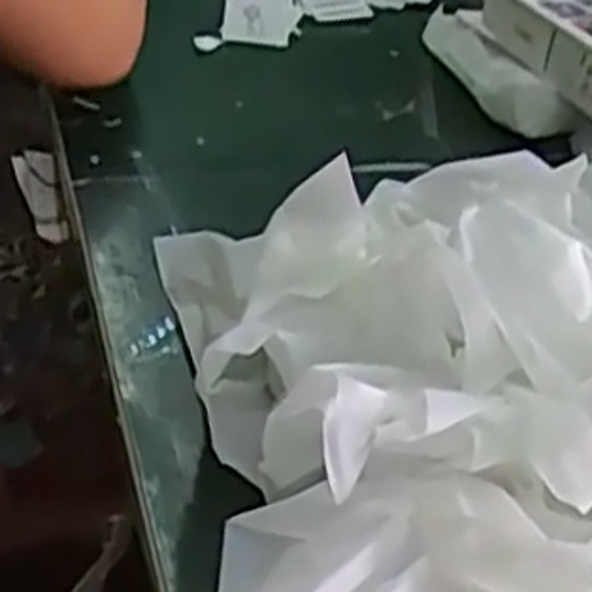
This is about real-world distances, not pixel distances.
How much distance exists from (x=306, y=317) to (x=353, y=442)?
2.87 inches

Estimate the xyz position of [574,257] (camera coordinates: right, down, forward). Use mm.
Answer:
(113, -15, 500)

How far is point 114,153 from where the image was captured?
702 millimetres

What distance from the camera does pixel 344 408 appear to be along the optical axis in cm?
43.2

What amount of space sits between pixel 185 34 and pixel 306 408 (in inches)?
17.78

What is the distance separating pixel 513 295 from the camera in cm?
48.6

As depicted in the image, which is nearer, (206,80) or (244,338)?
(244,338)

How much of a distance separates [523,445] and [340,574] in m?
0.086

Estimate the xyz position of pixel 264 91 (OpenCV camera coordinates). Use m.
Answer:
(-0.022, -0.138, 0.813)

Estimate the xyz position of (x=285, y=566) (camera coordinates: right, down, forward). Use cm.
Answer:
(-0.4, 10.2, 44.5)

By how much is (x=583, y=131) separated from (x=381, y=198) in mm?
211

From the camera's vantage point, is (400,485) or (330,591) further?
(400,485)

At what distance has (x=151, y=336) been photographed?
1.896ft

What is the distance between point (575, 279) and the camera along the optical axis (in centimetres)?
49.5

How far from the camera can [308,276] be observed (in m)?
0.545

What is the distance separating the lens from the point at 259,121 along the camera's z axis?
783 mm

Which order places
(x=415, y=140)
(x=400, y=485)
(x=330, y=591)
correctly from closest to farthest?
(x=330, y=591)
(x=400, y=485)
(x=415, y=140)

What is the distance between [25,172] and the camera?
27.61 inches

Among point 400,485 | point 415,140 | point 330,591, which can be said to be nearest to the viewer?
point 330,591

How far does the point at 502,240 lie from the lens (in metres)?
0.499

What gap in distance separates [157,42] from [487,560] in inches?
19.16

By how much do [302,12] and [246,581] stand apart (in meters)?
0.545
